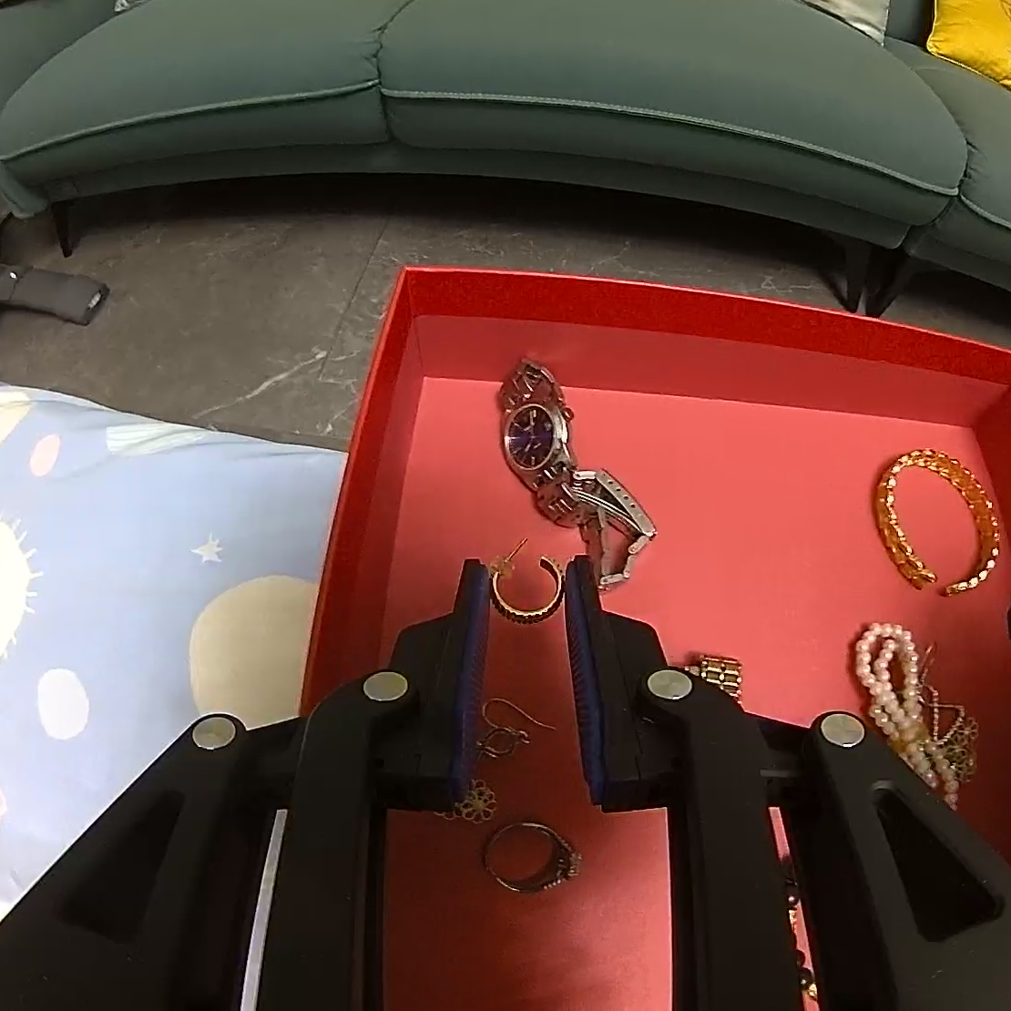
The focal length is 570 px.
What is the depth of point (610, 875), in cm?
11.1
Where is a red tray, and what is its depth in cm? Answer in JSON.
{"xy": [752, 424], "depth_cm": 18.4}
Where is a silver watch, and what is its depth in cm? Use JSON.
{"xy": [570, 495], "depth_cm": 15.9}
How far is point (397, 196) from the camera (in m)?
0.856
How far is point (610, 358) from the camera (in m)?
0.175
